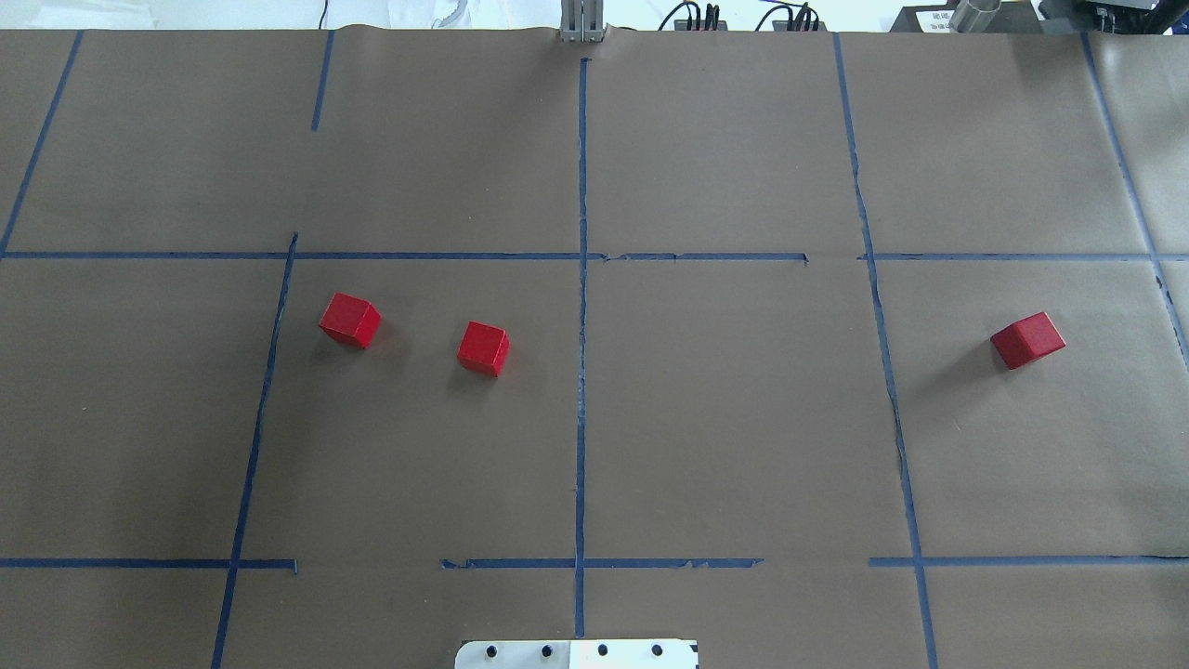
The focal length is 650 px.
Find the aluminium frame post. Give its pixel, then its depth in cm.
(581, 20), 99.2 cm
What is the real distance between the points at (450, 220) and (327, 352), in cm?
24.6
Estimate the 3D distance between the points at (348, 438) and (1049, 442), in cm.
87.1
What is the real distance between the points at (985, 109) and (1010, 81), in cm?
8.1
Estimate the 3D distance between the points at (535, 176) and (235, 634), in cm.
68.0
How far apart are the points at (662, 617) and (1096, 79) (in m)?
1.051
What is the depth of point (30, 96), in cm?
98.1
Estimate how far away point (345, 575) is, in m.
0.749
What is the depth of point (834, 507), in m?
0.783
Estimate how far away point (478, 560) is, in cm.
75.7
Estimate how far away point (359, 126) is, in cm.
97.0
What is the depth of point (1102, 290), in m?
0.888
